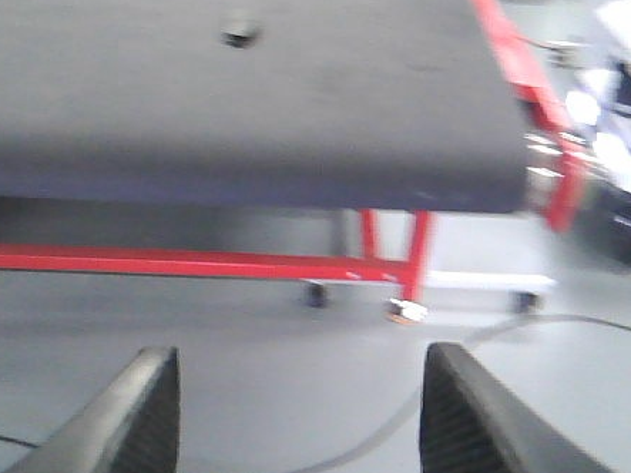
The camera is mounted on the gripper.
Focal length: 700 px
the depth at the spot at pixel column 514, row 446?
About 0.09 metres.

Estimate the camera's range to the spot at pixel column 81, row 163.
Its depth is about 0.72 metres.

Is the spot at pixel column 402, row 362 further away from the camera than the spot at pixel column 593, row 241? Write 1 for yes and 0 for no.
0

Need to know the nearer one: the spot at pixel column 12, row 312 or the spot at pixel column 265, row 455.
The spot at pixel column 265, row 455, it seems.

